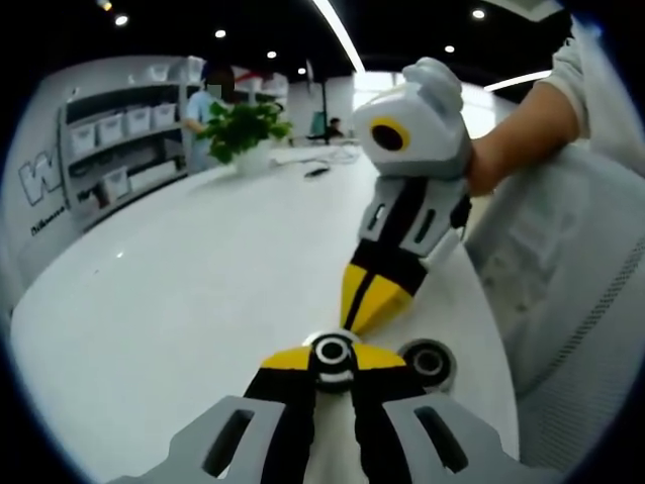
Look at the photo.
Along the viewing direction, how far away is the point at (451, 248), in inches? 5 in.
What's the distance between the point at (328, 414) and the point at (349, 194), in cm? 41 cm.
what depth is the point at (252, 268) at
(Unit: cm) 23 cm.
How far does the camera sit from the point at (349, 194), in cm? 45 cm.
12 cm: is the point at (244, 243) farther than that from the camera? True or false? True.
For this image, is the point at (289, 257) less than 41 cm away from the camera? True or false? True.
